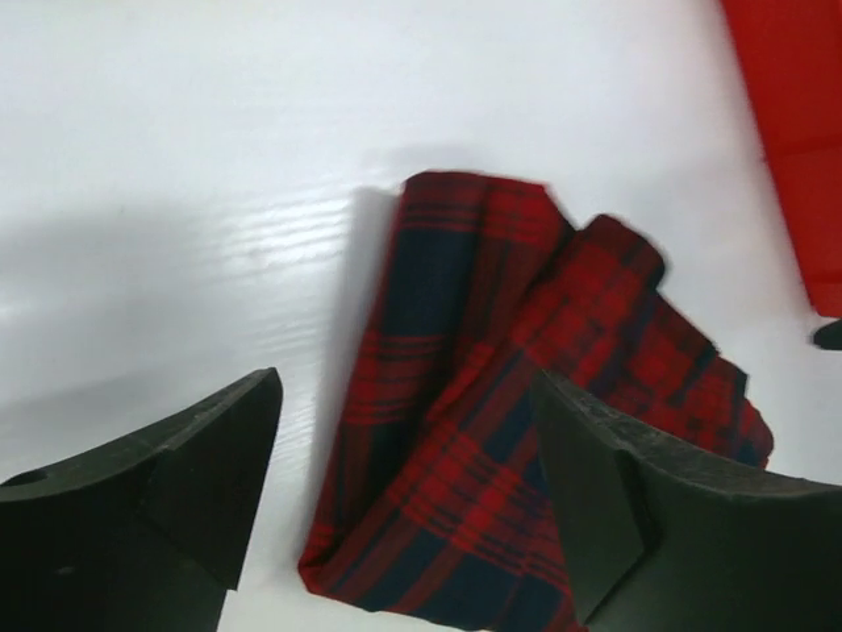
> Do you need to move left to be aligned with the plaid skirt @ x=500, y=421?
no
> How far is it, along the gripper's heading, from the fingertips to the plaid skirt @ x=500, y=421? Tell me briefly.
The approach depth from the fingertips to the plaid skirt @ x=500, y=421 is about 2.3 cm.
